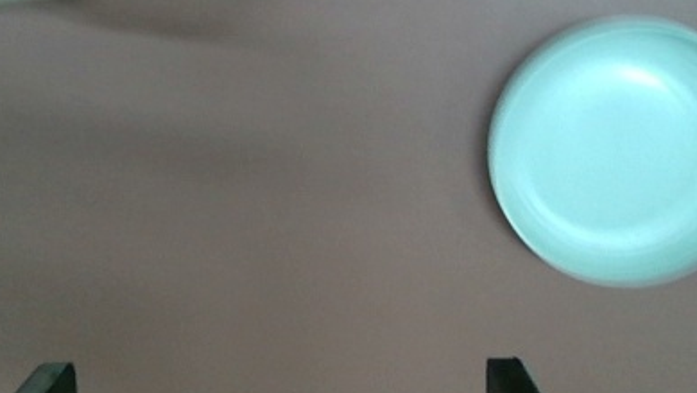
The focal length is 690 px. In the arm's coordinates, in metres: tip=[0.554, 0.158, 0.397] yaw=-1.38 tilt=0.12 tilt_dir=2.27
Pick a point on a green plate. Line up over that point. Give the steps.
Green plate: pixel (629, 146)
Going straight down, the gripper lands at: (375, 90)
Gap right in the picture ≈ 0.191 m
Gap up in the picture ≈ -0.042 m
Picture right, in the arm's axes = (cos(yaw), sin(yaw)) = (cos(-1.38), sin(-1.38)) = (0.190, -0.982)
Picture up, in the arm's axes = (-sin(yaw), cos(yaw)) = (0.982, 0.190)
Move = gap right * picture right + gap up * picture up = 0.191 * (0.190, -0.982) + (-0.042) * (0.982, 0.190) = (-0.005, -0.196) m
Goal = tip + move = (0.554, 0.158) + (-0.005, -0.196) = (0.549, -0.038) m
Length of the move = sqrt((-0.005)^2 + (-0.196)^2) = 0.196 m
Lined up to begin with (within 0.02 m)? 0.196 >= 0.02, so no
